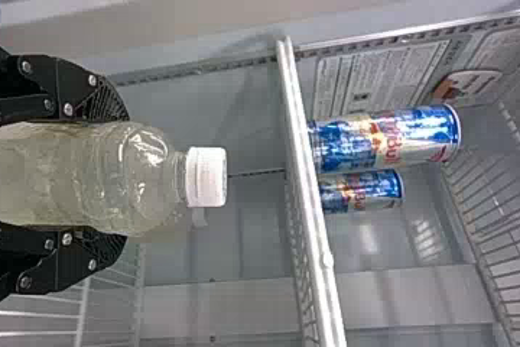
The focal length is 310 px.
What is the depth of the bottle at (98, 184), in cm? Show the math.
Actual span ≈ 4.9 cm
Endpoints: (98, 125), (98, 229)
Span in pixels = 229 - 125 = 104 px
Distance from the camera = focal length · actual span / span in pixels = 310 · 4.9 / 104 = 14.6 cm
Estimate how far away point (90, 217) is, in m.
0.14
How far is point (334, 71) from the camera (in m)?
0.38
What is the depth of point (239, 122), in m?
0.46
